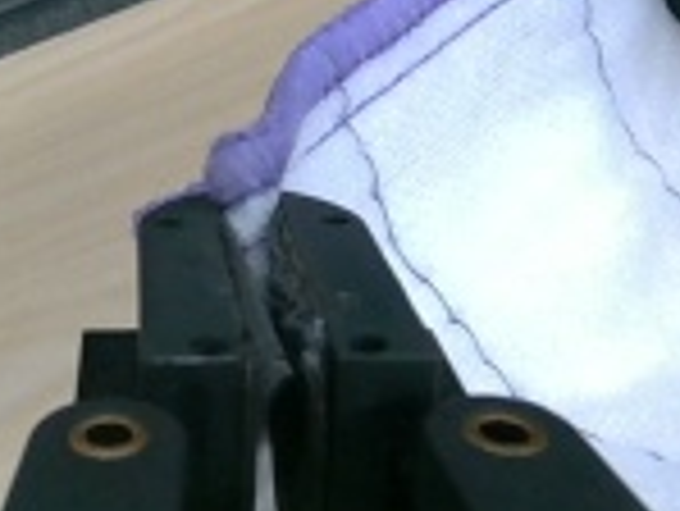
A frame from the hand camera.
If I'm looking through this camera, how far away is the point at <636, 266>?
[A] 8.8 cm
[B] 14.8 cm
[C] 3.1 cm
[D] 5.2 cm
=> B
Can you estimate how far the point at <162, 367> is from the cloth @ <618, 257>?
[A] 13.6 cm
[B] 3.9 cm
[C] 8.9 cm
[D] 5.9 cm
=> C
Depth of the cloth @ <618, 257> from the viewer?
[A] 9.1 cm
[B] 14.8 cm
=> B
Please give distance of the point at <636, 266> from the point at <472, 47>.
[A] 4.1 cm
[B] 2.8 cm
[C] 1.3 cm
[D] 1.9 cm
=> A
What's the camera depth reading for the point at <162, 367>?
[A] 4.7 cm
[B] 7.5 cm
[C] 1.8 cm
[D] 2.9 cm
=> B
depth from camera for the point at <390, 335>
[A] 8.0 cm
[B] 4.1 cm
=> A
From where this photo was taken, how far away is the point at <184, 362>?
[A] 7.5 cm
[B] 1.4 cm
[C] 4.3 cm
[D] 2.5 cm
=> A
